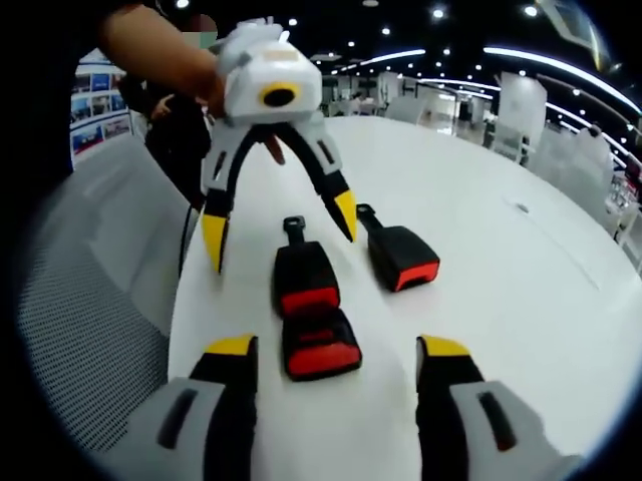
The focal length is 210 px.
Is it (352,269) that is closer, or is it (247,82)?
(247,82)

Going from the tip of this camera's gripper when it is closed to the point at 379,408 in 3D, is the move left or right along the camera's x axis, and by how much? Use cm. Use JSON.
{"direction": "right", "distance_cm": 3.0}

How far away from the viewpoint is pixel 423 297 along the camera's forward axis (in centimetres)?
17.9

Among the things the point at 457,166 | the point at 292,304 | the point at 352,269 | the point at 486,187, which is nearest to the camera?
the point at 292,304

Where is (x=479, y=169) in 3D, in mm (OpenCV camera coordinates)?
(452, -225, 485)

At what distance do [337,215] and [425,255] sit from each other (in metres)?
0.09

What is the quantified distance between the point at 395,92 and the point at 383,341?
6568 mm

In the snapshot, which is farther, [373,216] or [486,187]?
[486,187]

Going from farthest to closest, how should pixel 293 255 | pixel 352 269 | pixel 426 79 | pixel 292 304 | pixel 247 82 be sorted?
pixel 426 79
pixel 352 269
pixel 293 255
pixel 292 304
pixel 247 82

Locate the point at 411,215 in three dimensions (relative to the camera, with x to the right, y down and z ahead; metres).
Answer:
(0.120, -0.042, 0.287)

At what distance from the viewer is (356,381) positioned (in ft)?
0.41

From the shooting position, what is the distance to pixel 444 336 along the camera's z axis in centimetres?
14.5

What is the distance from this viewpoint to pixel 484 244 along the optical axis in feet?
0.76

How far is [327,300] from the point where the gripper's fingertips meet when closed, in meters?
0.04

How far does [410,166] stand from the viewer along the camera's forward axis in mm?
460

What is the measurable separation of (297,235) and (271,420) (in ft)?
0.64

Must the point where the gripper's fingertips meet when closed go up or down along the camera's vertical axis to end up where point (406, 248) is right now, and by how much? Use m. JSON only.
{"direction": "up", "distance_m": 0.059}

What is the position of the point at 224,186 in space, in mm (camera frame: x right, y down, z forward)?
(-87, -48, 156)

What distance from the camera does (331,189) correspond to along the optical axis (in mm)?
192

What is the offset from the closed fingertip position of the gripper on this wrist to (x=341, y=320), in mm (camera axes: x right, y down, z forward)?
(5, -9, 15)

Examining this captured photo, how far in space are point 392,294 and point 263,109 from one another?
188 millimetres

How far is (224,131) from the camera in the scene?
14.6cm

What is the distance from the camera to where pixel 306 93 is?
4.82 inches

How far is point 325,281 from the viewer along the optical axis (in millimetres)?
160

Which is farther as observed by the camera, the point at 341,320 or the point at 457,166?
the point at 457,166

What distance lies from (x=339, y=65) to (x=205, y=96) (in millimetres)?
6686

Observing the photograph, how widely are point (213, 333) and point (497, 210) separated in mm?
465
